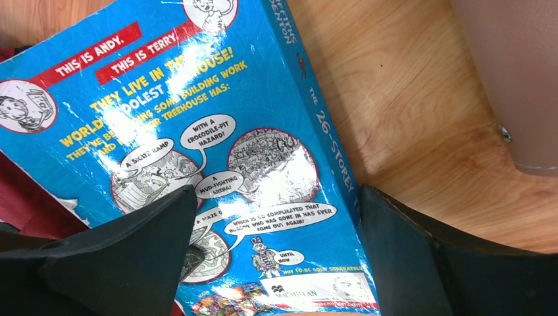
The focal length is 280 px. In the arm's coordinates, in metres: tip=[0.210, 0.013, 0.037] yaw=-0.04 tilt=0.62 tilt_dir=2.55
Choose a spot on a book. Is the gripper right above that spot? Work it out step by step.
Book: at (198, 118)
Spot straight below the gripper: (264, 190)
Error right in the picture ≈ -0.024 m
Error up in the picture ≈ 0.043 m
Picture right, in the arm's axes = (cos(yaw), sin(yaw)) = (cos(-0.04), sin(-0.04)) = (0.999, -0.040)
Picture up, in the arm's axes = (-sin(yaw), cos(yaw)) = (0.040, 0.999)
Move = error right × picture right + error up × picture up = -0.024 × (0.999, -0.040) + 0.043 × (0.040, 0.999) = (-0.022, 0.044) m
New position = tip + move = (0.210, 0.013) + (-0.022, 0.044) = (0.188, 0.057) m
Length of the move = √((-0.022)² + 0.044²) = 0.049 m
Lined up (within 0.02 m)? 0.049 ≥ 0.02, so no
